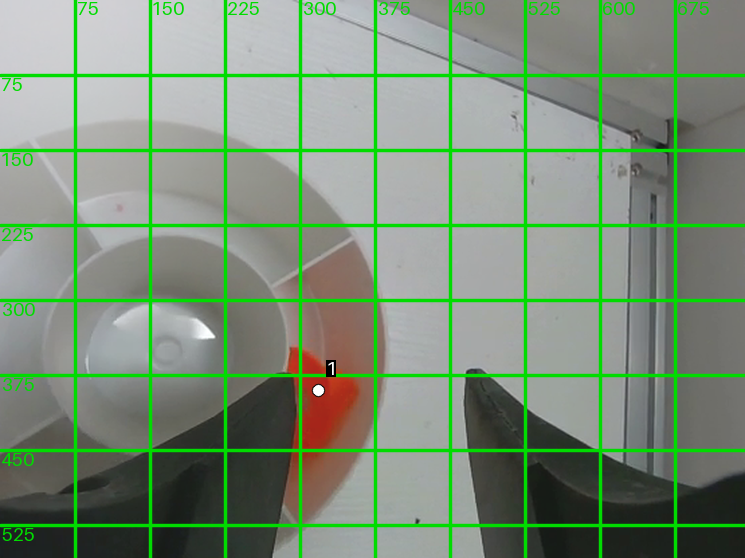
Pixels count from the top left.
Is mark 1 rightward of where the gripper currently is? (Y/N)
N
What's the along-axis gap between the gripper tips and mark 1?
around 2.9 centimeters
